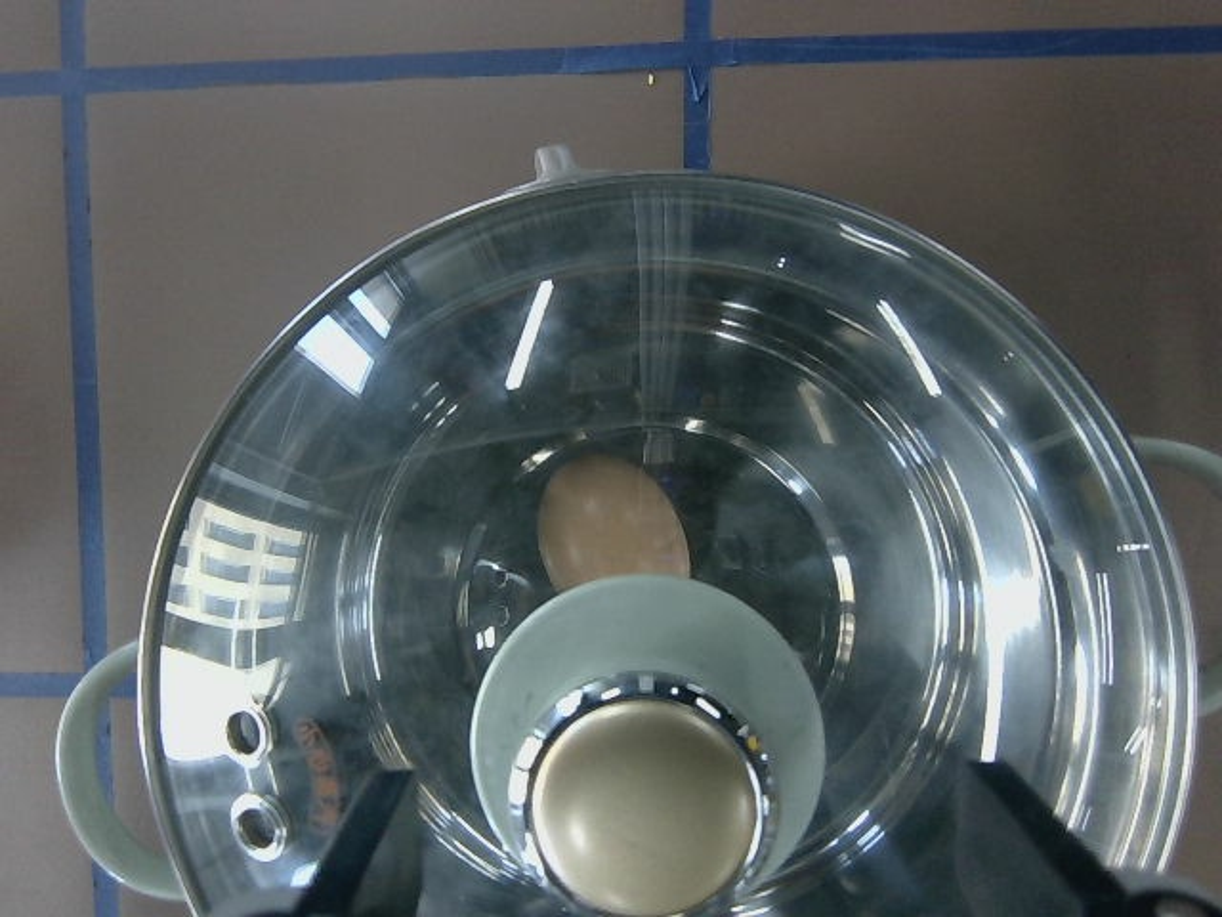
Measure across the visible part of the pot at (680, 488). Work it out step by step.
True size ≈ 22.7 cm
Edges: (164, 530), (1168, 534)
Size in the image = √((1168 − 164)² + (534 − 530)²) = 1004 px
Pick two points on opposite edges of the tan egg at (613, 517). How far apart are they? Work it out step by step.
True size ≈ 4.3 cm
Edges: (539, 526), (675, 511)
Size in the image = √((675 − 539)² + (526 − 511)²) = 137 px
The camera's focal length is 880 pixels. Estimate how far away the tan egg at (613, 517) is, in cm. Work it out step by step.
Depth = focal length × true size / size in the image = 880 × 4.3 / 137 = 27.6 cm
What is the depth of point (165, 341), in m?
0.344
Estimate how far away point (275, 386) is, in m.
0.207
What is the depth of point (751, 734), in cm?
15.1
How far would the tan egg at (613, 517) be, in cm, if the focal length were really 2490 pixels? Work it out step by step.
Depth = focal length × true size / size in the image = 2490 × 4.3 / 137 = 78.2 cm
